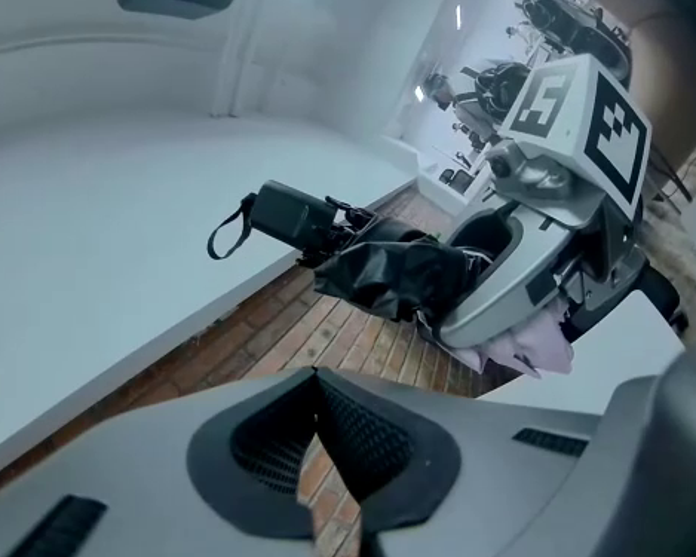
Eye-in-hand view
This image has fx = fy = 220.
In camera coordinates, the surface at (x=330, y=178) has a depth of 118 cm.
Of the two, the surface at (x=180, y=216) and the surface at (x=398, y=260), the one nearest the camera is the surface at (x=398, y=260).
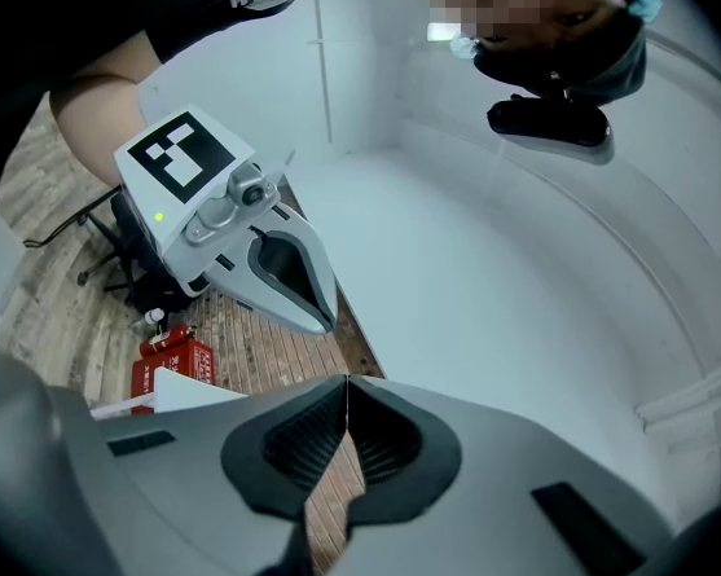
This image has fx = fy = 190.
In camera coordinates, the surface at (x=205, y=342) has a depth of 102 cm.
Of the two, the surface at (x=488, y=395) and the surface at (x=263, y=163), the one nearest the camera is the surface at (x=488, y=395).
